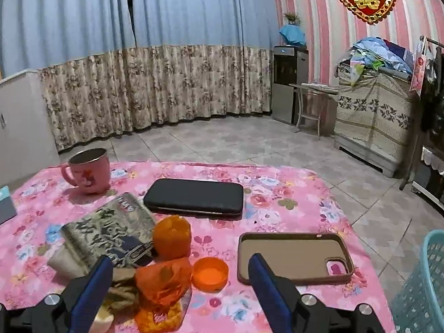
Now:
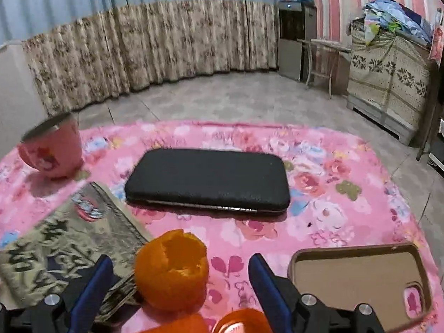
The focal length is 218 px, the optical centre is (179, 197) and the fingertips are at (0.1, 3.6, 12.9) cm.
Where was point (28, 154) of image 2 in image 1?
[71, 173]
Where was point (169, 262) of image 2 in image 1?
[171, 226]
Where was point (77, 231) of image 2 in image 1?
[119, 216]
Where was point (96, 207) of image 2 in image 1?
[130, 205]
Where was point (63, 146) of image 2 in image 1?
[100, 171]
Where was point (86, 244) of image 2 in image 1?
[124, 223]
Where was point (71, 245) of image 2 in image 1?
[116, 223]
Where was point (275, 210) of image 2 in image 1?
[233, 213]
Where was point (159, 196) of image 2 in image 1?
[165, 205]
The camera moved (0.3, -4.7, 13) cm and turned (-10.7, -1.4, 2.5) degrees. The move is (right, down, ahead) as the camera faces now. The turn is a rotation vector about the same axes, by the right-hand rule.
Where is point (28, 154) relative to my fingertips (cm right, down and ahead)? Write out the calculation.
In image 1: (71, 173)
Lens distortion: too large to triangulate
Depth ~ 21.9 cm
Right of the camera ~ -18.7 cm
Down from the camera ~ -5.4 cm
From the fingertips = (right, down, depth) - fingertips = (-18.7, -5.4, 21.9) - (0.1, 3.6, 12.9) = (-18.8, -9.0, 9.0) cm
Would the fingertips close on that exact spot? no
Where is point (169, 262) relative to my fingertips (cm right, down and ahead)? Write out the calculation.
In image 1: (171, 226)
Lens distortion: small
With the camera's turn undone = (171, 226) rotated by (10.7, 1.4, -2.5) degrees = (177, 185)
Disparity in y = 185 - 262 = -77 px
Pixels from centre = 185 - 197 = -12 px
Depth = (focal length * move down - pixels from centre * move ahead) / disparity = (218 * (-4.7) - (-12) * 13) / (-77) = (-1024.6 - (-156)) / (-77) = -868.6 / (-77) = 11.3 cm
Right of the camera = (x - centre x) * depth / focal length = (169 - 179) * 11.3 / 218 = -0.5 cm
Down from the camera = (y - centre y) * depth / focal length = (262 - 197) * 11.3 / 218 = 3.4 cm
From the fingertips = (right, down, depth) - fingertips = (-0.5, 3.4, 11.3) - (0.1, 3.6, 12.9) = (-0.6, -0.2, -1.6) cm
Would the fingertips close on that exact spot? yes
